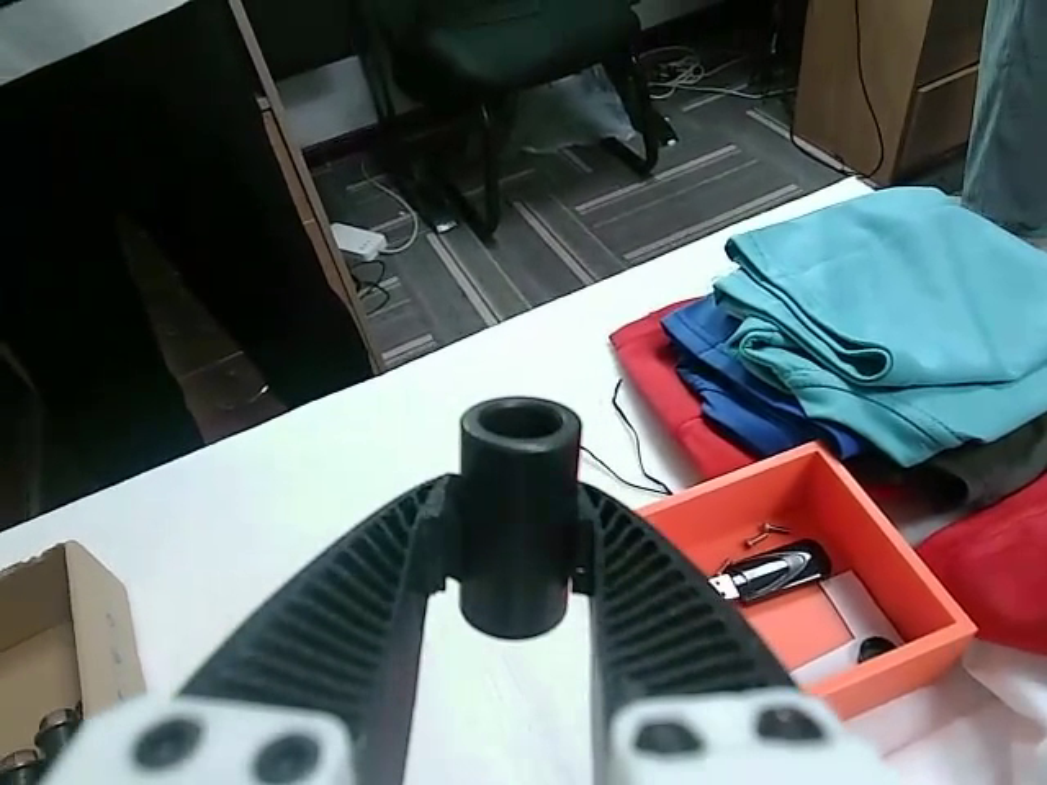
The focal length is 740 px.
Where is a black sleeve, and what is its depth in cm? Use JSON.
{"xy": [519, 512], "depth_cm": 12.3}
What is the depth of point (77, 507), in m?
0.452
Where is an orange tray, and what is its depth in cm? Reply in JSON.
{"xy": [797, 622], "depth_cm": 34.0}
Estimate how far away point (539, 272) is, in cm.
178.7
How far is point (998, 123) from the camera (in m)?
1.590
